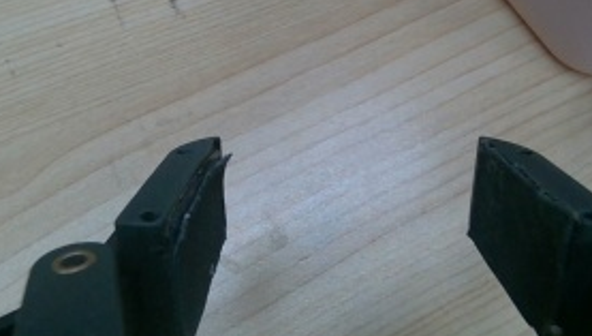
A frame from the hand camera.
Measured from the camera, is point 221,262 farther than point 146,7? No.
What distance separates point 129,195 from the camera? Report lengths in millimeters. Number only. 152
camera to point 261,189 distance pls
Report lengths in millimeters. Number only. 152
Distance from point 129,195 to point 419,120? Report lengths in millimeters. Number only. 101
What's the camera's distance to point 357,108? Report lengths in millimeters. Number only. 161
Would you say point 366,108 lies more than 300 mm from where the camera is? No.
